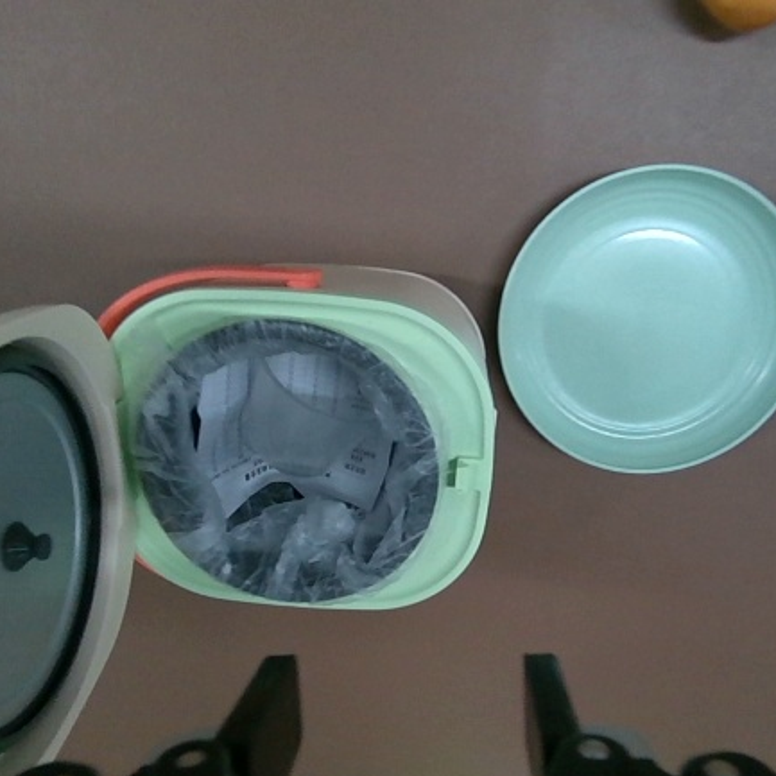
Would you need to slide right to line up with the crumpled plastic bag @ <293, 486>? No
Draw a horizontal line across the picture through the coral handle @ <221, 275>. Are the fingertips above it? No
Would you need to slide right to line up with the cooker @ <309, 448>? No
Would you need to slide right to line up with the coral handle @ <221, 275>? No
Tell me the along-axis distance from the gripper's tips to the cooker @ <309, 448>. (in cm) Roughly 19.3cm
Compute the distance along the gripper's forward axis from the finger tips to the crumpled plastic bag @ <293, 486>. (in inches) Roughly 7.7in
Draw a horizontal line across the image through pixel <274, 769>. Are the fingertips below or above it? Above
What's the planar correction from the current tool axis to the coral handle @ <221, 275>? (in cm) Left: 10.1cm, then up: 10.4cm
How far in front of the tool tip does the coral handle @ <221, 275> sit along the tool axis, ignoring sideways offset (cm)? Roughly 17.7cm
